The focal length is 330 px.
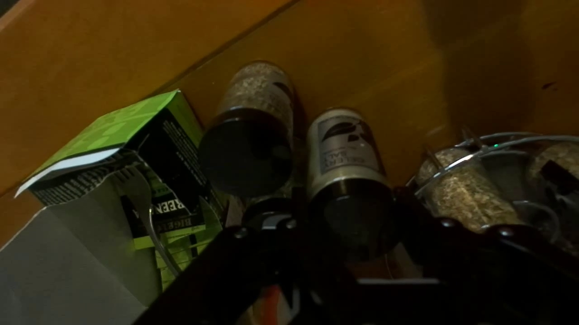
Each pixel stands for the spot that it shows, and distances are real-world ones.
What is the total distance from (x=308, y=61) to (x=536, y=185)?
0.176 meters

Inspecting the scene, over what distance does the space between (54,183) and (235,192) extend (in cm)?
9.3

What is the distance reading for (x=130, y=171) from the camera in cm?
22.2

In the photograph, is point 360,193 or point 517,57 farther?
point 517,57

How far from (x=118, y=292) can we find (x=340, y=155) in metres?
0.170

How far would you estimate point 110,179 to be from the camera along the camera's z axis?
23.1 centimetres

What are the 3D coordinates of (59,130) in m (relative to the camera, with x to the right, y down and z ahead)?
(-0.173, -0.026, 0.248)

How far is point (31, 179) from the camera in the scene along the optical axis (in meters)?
0.166

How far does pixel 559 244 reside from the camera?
23.3 cm

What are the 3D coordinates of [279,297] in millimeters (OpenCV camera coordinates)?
(-11, 117, 293)

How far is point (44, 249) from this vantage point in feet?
0.586

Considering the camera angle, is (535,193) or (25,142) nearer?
(535,193)

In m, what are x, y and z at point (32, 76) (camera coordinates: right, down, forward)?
(-0.175, -0.060, 0.225)

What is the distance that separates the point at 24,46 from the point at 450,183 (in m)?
0.283

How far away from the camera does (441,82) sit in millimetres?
223

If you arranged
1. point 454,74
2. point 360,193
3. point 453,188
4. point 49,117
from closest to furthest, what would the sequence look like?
point 360,193
point 453,188
point 454,74
point 49,117

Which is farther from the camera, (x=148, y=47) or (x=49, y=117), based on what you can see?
(x=49, y=117)

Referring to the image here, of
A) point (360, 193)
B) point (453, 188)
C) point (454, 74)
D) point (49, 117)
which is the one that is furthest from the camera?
point (49, 117)

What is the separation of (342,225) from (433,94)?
0.129 meters

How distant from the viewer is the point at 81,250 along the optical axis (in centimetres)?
20.0

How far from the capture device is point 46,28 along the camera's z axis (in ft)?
0.679

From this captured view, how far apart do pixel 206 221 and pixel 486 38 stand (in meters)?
0.212

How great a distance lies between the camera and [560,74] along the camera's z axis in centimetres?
21.9
